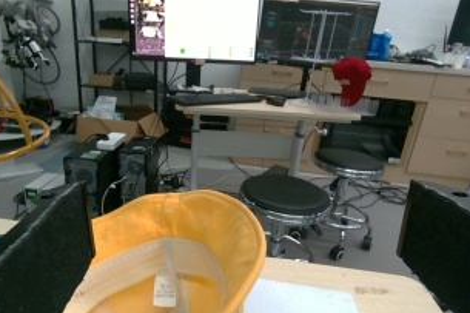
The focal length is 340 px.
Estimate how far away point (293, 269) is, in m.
0.442
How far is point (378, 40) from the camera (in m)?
2.294
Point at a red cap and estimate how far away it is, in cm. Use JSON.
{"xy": [352, 70], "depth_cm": 138.9}
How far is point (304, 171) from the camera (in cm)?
264.5
